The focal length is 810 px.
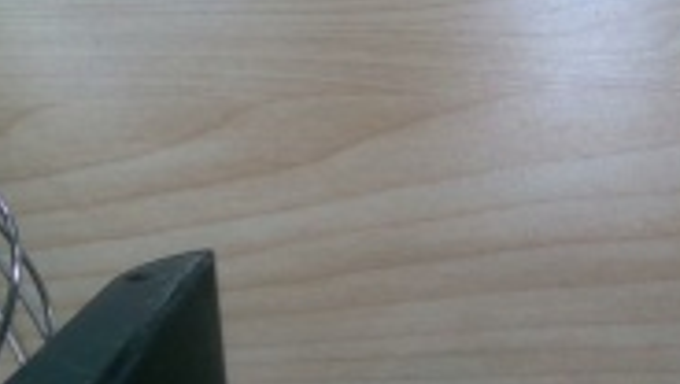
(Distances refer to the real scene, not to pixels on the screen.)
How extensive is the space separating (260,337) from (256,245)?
22 mm

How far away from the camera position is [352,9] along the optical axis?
0.693 ft

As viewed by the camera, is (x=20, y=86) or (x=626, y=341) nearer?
(x=626, y=341)

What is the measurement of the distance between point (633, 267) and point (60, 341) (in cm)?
10.0

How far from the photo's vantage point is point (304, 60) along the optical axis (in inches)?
7.83

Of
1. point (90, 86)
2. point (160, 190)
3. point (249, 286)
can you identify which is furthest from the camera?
point (90, 86)

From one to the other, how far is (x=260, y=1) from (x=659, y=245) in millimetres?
125

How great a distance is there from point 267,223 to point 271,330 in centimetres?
2.6

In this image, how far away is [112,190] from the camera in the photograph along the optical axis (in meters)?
0.178

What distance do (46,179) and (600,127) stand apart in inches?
4.70

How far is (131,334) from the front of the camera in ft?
0.258

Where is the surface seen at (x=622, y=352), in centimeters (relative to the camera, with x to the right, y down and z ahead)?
(4.7, 2.7, 12.8)

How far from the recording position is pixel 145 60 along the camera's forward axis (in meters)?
0.210

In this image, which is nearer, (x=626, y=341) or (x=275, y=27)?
(x=626, y=341)

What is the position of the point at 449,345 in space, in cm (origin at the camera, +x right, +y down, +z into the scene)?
(1.9, 2.6, 13.5)

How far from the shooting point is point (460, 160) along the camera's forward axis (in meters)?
0.166

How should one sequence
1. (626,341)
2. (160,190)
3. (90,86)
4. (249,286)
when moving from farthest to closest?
(90,86)
(160,190)
(249,286)
(626,341)

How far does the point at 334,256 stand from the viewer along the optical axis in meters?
0.154

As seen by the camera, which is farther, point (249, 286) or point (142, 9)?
point (142, 9)

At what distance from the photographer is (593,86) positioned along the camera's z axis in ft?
0.575

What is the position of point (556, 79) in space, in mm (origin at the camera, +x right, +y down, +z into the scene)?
(49, -25, 179)

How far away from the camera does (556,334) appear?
0.133 m

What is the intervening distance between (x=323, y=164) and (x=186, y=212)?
0.029 m
